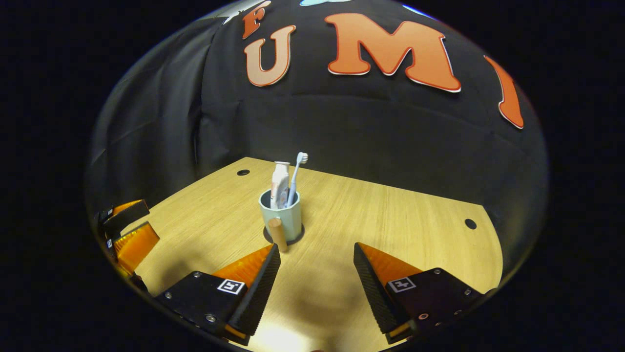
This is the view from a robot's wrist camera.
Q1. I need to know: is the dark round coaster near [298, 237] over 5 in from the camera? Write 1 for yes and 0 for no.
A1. 1

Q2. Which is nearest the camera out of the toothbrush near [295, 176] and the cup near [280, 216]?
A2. the cup

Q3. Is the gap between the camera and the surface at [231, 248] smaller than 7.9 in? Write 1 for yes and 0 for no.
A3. 0

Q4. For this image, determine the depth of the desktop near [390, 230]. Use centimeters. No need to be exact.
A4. 31 cm

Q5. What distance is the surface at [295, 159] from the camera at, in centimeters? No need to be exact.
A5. 61 cm

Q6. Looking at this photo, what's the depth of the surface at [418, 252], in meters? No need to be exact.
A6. 0.24 m

